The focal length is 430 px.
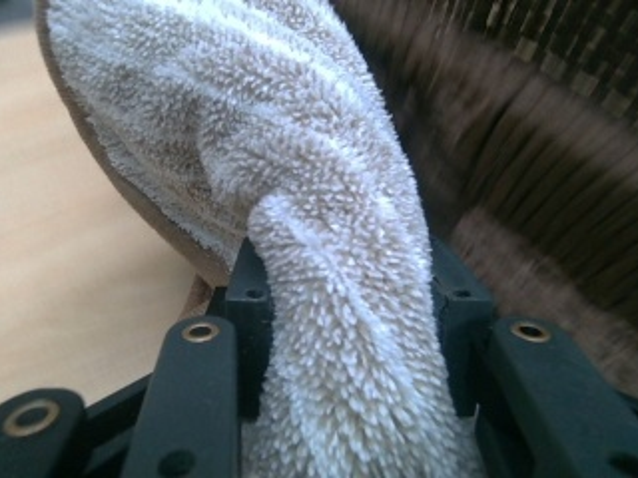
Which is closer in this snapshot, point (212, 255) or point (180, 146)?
point (180, 146)

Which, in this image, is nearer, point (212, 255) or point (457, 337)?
point (457, 337)

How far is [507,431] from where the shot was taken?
6.8 centimetres

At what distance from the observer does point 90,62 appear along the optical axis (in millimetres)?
93

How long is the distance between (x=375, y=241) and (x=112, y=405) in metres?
0.05

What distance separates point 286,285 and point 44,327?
13.6 cm

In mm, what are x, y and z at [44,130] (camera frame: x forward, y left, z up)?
(232, 153, 61)

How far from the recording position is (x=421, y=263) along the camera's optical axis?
8.1 centimetres

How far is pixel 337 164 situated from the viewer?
0.08 meters

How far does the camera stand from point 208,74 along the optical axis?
0.287 feet

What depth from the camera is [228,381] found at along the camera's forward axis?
5.9 centimetres

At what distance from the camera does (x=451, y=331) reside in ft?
0.26

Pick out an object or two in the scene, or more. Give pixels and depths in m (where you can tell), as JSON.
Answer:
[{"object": "towel", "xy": [270, 120], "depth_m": 0.085}, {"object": "basket wall", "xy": [569, 170]}]

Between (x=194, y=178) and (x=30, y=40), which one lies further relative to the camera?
(x=30, y=40)

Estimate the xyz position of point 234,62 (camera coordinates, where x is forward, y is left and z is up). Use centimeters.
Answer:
(8.6, 1.7, 3.6)

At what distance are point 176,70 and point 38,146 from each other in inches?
7.15

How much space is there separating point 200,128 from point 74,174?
0.16 m

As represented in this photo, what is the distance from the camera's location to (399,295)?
0.250 feet
